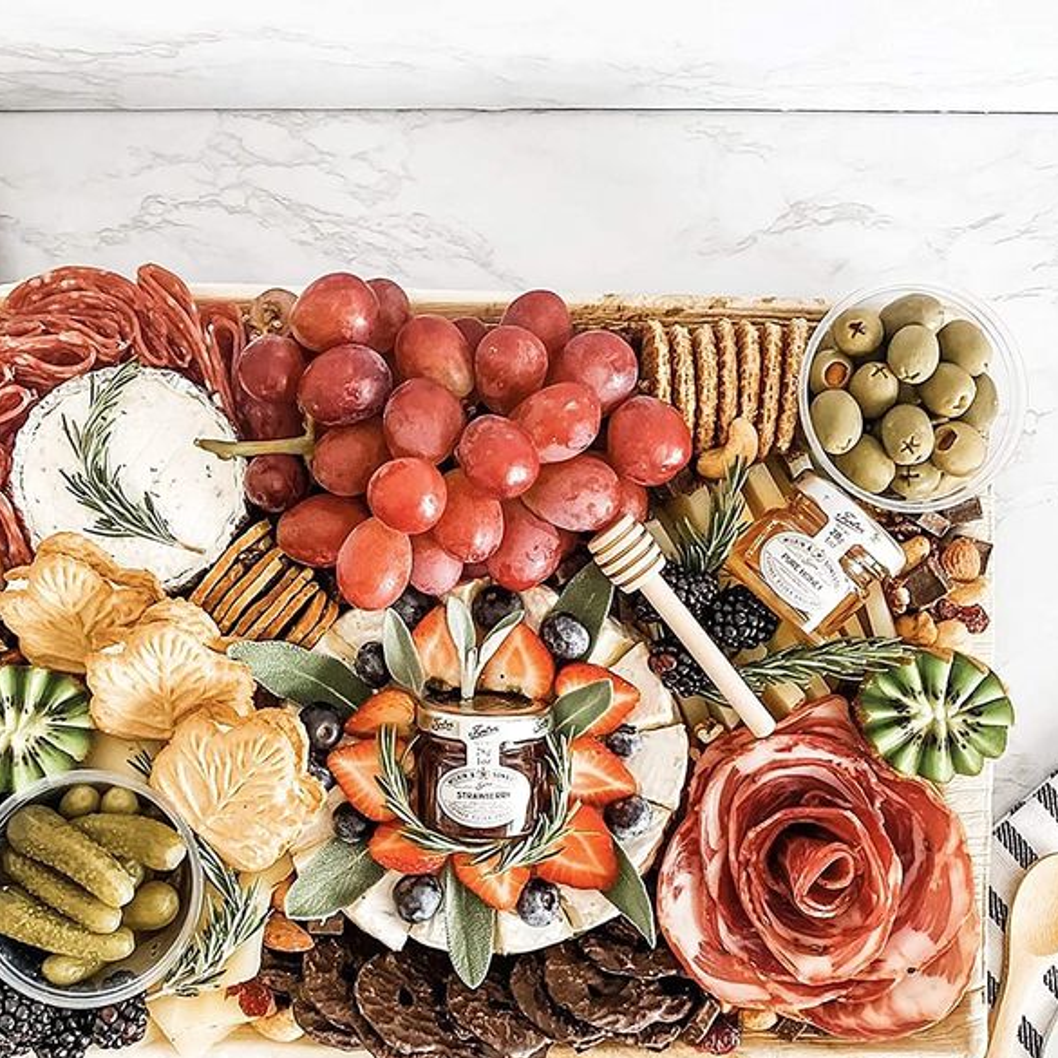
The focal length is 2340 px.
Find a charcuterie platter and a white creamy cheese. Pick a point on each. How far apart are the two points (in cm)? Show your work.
Charcuterie platter: at (449, 675), depth ≈ 75.0 cm
White creamy cheese: at (131, 471), depth ≈ 74.6 cm
Gap in the image plane ≈ 12.1 cm
Depth gap = 75.0 - 74.6 = 0.4 cm
Total distance = √(gap in the image plane² + depth gap²) = √(12.1² + 0.4²) = 12.1 cm
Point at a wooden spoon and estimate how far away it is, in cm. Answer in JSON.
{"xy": [1022, 966], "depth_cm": 82.1}
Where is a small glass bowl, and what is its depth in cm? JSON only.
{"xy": [28, 957], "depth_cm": 72.9}
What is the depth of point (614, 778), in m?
0.744
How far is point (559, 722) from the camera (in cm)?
73.7
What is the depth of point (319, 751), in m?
0.749
